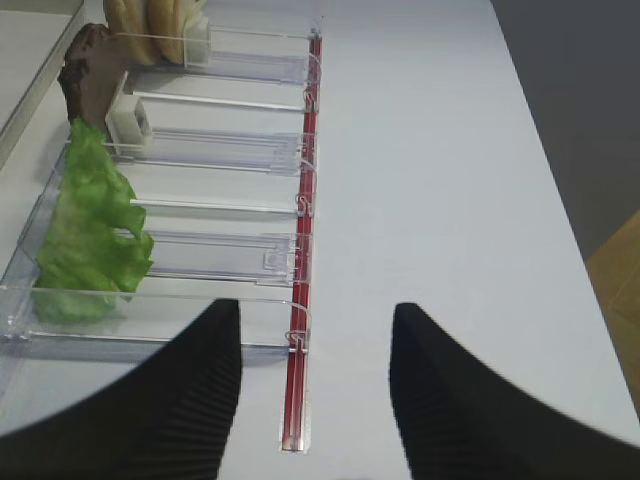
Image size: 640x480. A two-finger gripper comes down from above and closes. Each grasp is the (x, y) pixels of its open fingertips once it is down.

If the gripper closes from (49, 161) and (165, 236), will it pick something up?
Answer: Yes

